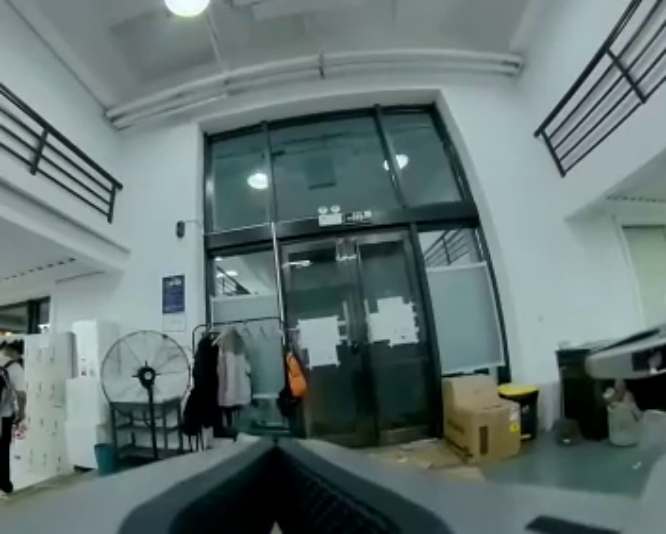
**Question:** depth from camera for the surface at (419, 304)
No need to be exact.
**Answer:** 319 cm, roughly.

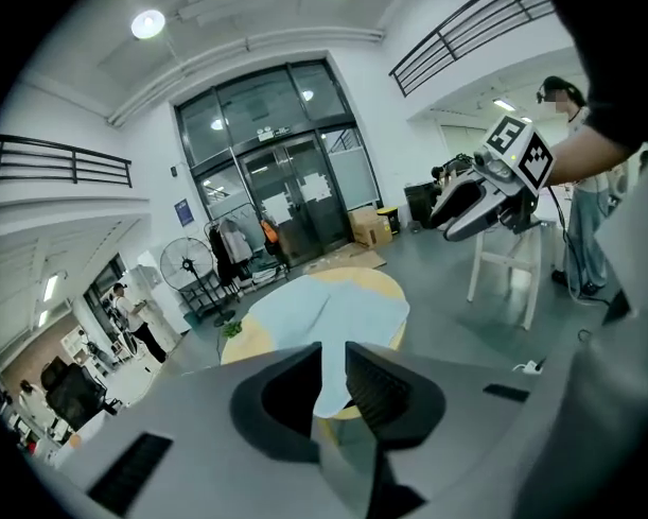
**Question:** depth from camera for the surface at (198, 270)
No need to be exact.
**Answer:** 215 cm, roughly.

